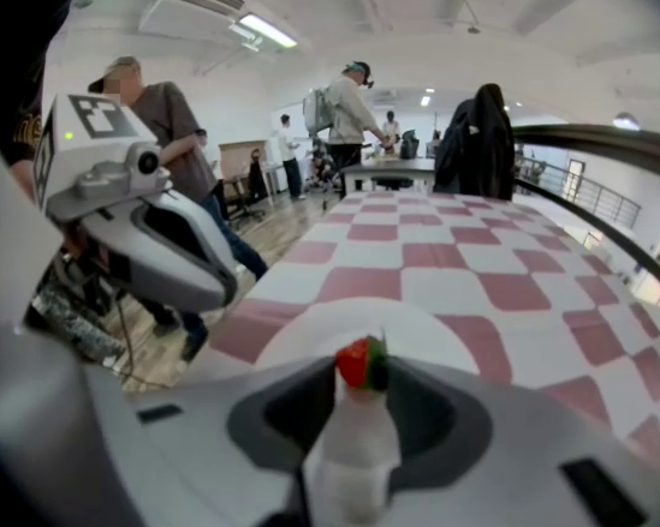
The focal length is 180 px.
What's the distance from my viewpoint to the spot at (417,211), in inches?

13.7 in, roughly.

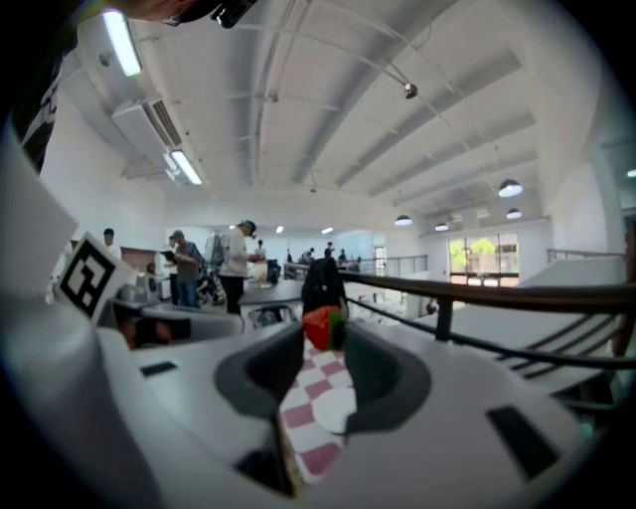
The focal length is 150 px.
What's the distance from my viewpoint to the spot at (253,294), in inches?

60.4 in, roughly.

